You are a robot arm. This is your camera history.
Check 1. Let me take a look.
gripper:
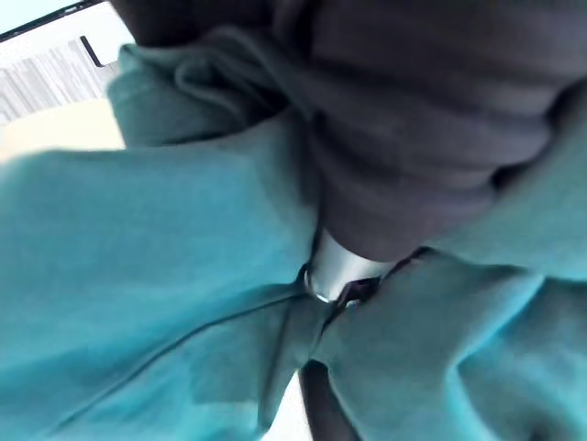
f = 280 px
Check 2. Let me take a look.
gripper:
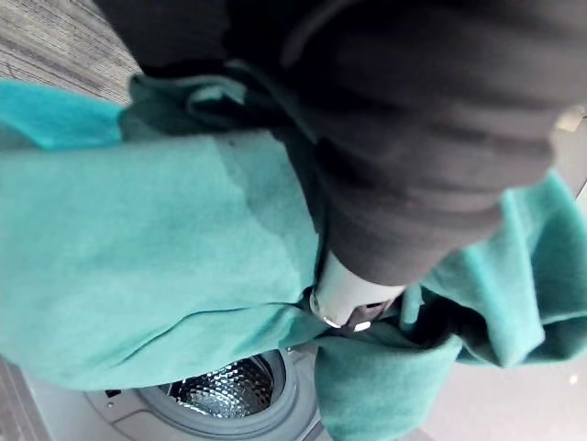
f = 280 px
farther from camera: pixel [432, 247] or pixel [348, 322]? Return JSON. {"answer": "pixel [348, 322]"}
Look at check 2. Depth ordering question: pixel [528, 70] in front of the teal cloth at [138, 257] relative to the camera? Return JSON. {"answer": true}
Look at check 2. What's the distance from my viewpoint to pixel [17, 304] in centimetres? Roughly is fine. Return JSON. {"answer_cm": 6}
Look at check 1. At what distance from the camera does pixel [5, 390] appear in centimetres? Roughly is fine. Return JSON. {"answer_cm": 6}
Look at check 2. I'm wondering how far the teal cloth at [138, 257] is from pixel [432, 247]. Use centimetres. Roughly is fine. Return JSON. {"answer_cm": 7}
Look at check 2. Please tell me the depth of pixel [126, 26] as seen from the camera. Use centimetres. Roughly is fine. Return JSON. {"answer_cm": 7}
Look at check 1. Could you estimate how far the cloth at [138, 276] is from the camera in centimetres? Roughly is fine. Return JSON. {"answer_cm": 6}
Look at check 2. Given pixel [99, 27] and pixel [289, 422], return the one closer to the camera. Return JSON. {"answer": "pixel [289, 422]"}
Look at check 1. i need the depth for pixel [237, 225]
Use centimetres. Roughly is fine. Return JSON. {"answer_cm": 7}
